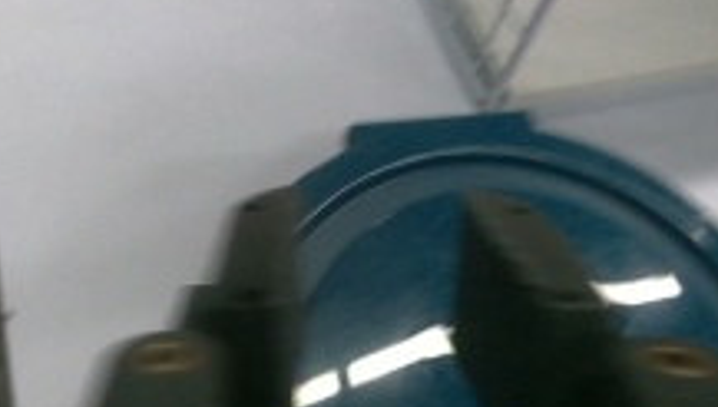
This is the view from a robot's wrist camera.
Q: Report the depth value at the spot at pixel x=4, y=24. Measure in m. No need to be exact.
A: about 0.25 meters
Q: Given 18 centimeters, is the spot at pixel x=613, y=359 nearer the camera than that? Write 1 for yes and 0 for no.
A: 1
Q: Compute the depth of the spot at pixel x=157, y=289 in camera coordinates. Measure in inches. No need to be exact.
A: about 9 inches
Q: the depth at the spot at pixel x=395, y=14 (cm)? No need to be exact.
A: about 29 centimeters
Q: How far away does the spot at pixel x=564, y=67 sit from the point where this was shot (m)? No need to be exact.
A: about 0.28 meters
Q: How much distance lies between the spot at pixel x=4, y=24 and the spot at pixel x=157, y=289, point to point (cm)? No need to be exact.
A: about 12 centimeters
